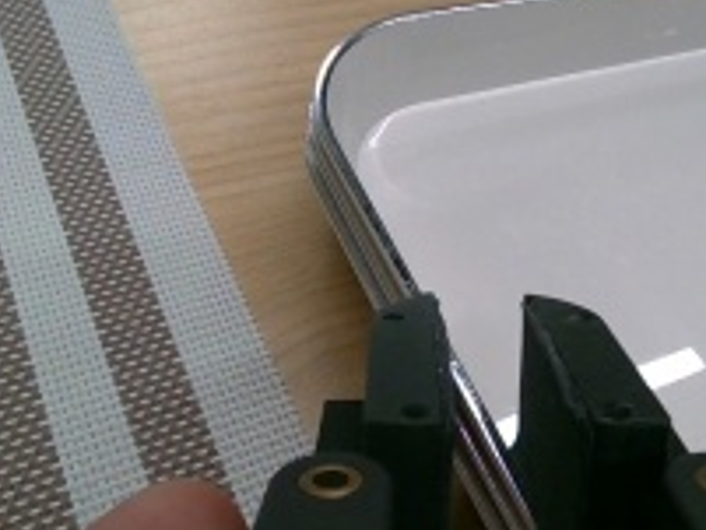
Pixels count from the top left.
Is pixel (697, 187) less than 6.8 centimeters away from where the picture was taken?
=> nope
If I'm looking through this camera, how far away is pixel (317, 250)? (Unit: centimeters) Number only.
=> 15
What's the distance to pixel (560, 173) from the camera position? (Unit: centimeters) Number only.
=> 17
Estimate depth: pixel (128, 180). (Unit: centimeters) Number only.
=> 16
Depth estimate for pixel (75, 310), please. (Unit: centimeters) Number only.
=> 14
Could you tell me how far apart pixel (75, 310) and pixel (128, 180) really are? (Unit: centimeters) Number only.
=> 3
